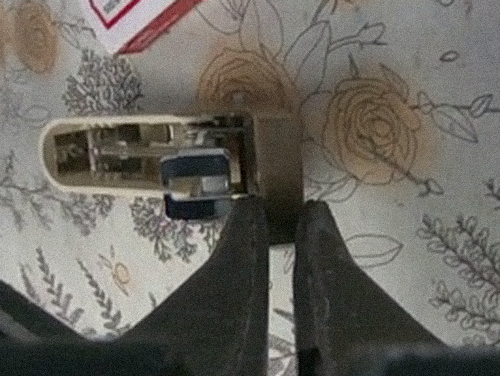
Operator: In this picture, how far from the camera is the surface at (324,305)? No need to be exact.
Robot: 9 cm.
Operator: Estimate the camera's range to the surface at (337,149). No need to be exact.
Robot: 18 cm.
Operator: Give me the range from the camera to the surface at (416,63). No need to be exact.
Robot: 16 cm.
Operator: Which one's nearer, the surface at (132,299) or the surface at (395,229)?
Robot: The surface at (395,229).
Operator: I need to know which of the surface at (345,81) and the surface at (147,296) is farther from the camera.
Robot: The surface at (147,296).
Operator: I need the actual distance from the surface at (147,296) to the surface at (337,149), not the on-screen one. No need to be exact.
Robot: 11 cm.
